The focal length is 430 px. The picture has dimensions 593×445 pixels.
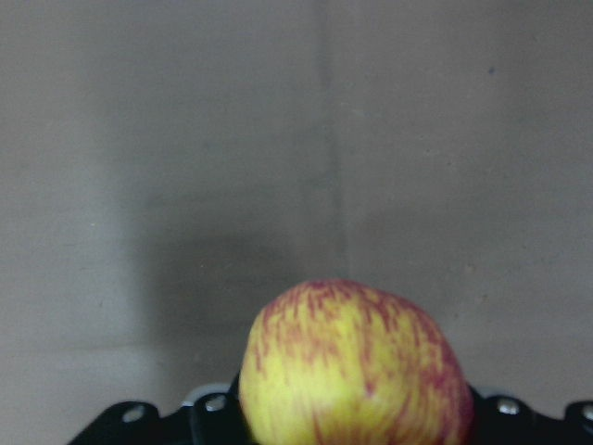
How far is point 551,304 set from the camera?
0.171 m

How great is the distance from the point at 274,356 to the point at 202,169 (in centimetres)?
8.8

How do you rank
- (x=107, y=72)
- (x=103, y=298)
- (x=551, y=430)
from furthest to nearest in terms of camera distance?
(x=103, y=298), (x=107, y=72), (x=551, y=430)

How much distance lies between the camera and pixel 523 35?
0.149 meters

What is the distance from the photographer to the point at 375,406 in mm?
95

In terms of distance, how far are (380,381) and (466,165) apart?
95 mm

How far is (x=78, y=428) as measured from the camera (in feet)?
0.645

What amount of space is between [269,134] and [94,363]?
126mm

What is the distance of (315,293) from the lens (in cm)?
11.4

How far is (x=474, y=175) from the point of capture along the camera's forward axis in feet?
0.529

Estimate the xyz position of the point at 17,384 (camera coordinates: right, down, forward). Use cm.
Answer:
(-13.0, 7.3, 19.4)

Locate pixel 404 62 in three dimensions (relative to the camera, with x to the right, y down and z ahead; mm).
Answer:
(35, -57, 154)

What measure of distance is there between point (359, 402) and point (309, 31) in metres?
0.122

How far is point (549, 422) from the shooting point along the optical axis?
10.0 centimetres

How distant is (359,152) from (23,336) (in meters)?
0.165

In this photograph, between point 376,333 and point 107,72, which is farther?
point 107,72

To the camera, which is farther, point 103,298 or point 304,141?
point 103,298

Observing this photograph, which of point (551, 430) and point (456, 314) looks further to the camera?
point (456, 314)

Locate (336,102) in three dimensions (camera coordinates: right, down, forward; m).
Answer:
(0.012, -0.044, 0.158)

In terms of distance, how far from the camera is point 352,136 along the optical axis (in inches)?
6.31

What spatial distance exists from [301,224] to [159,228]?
0.188 ft

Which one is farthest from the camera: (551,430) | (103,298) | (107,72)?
(103,298)

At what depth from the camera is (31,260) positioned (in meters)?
0.181
